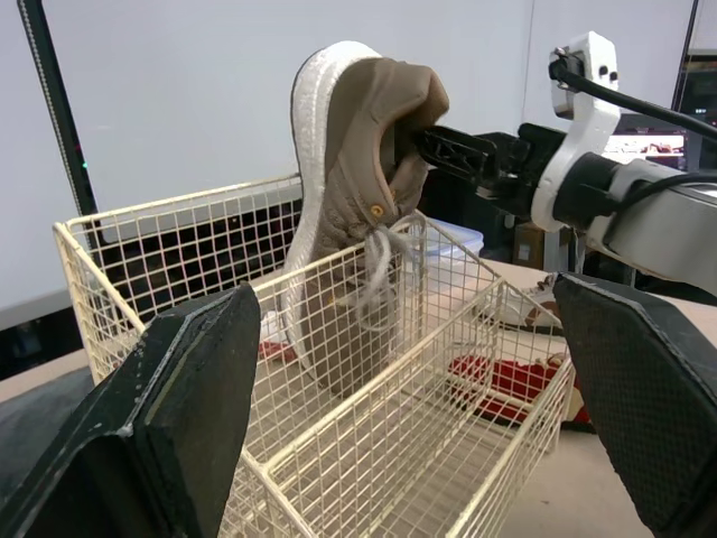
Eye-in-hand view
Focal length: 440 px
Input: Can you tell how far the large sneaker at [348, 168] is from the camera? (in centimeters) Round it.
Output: about 28 centimeters
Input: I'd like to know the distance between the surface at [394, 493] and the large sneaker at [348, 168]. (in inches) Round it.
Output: about 9 inches
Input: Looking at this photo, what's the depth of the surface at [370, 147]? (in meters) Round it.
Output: about 0.27 meters
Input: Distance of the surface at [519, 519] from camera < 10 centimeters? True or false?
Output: false
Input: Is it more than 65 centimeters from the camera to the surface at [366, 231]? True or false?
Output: false
